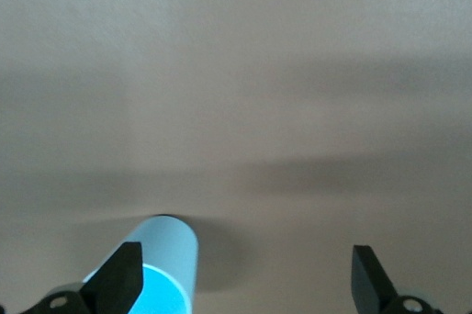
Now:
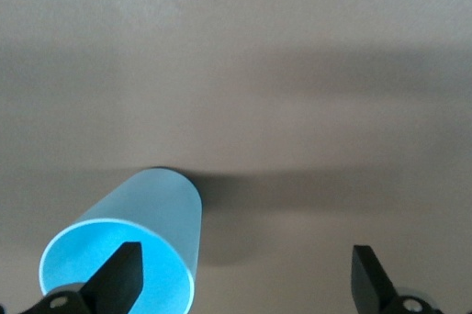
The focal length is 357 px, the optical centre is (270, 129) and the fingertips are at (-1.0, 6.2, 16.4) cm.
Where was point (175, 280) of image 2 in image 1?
[173, 305]
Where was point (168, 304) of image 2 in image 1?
out of view
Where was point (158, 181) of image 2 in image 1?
[161, 228]
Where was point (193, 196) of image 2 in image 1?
[189, 238]
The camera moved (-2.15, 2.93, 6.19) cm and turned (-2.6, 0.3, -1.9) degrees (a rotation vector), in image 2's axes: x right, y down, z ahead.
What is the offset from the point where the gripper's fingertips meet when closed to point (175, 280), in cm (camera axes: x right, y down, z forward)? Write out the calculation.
Same point in image 1: (173, 305)
Lens distortion: small
Corrected for the turn = (173, 305) rotated by (2.6, -0.3, 1.9) degrees = (168, 282)
Shift in x = 168 - 175 = -7 px, too small to triangulate
Depth by eye ≈ 21.2 cm
Right of the camera = (x - centre x) × depth / focal length = (175 - 270) × 21.2 / 357 = -5.6 cm
Down from the camera = (y - centre y) × depth / focal length = (280 - 129) × 21.2 / 357 = 9.0 cm
Offset = (right, down, depth) - fingertips = (-5.6, 9.0, 21.2) - (-1.0, 6.2, 16.4) = (-4.6, 2.8, 4.8) cm
Would the fingertips close on that exact spot? no
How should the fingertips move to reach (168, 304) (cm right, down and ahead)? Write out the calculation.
Same point in image 1: out of view, so can't triangulate
Depth by eye ≈ 20.1 cm
Right of the camera = (x - centre x) × depth / focal length = (168 - 270) × 20.1 / 357 = -5.7 cm
Down from the camera = (y - centre y) × depth / focal length = (304 - 129) × 20.1 / 357 = 9.9 cm
Offset = (right, down, depth) - fingertips = (-5.7, 9.9, 20.1) - (-1.0, 6.2, 16.4) = (-4.7, 3.7, 3.7) cm
Would the fingertips close on that exact spot? no
